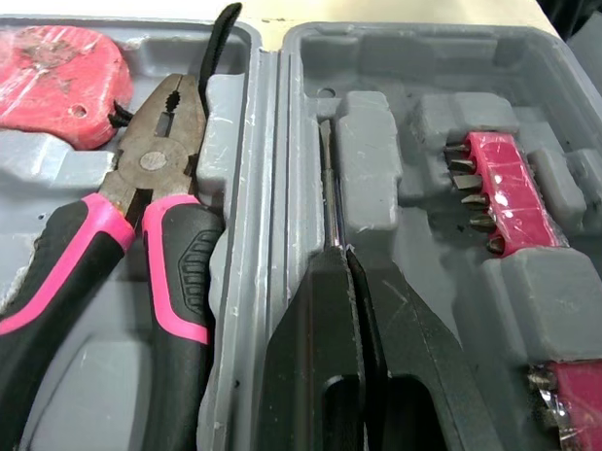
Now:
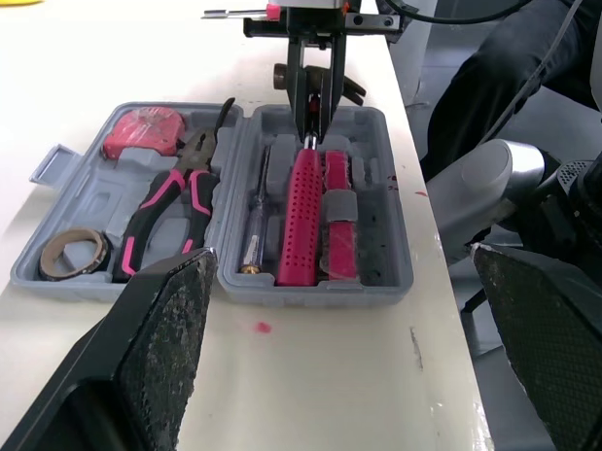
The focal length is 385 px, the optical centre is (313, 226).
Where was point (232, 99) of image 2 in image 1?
[237, 8]
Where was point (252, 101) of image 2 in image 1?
[268, 19]
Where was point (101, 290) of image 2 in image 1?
out of view
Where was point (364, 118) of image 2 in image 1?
[514, 51]
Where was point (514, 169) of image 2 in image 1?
out of view
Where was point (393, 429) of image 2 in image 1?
out of view
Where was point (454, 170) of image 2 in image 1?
hidden
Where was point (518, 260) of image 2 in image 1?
on the gripper
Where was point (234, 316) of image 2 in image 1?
out of view
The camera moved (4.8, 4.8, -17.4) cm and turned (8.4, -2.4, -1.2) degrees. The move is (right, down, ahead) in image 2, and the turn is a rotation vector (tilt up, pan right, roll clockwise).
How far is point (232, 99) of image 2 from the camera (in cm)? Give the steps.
In image 1: (237, 8)
Lens distortion: small
Corrected for the turn = (237, 8) rotated by (-8.4, 2.4, 1.2) degrees = (262, 77)
Parallax in x = 262 - 232 = 30 px
Pixels from centre = 262 - 313 = -51 px
Depth = (focal length · move right - pixels from centre · move ahead) / parallax = (385 · 4.8 - (-51) · (-17.4)) / 30 = (1848 - 887.4) / 30 = 960.6 / 30 = 32.0 cm
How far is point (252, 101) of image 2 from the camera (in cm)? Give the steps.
In image 1: (268, 19)
Lens distortion: small
Corrected for the turn = (268, 19) rotated by (-8.4, 2.4, 1.2) degrees = (290, 87)
Parallax in x = 290 - 252 = 38 px
Pixels from centre = 290 - 313 = -23 px
Depth = (focal length · move right - pixels from centre · move ahead) / parallax = (385 · 4.8 - (-23) · (-17.4)) / 38 = (1848 - 400.2) / 38 = 1447.8 / 38 = 38.1 cm
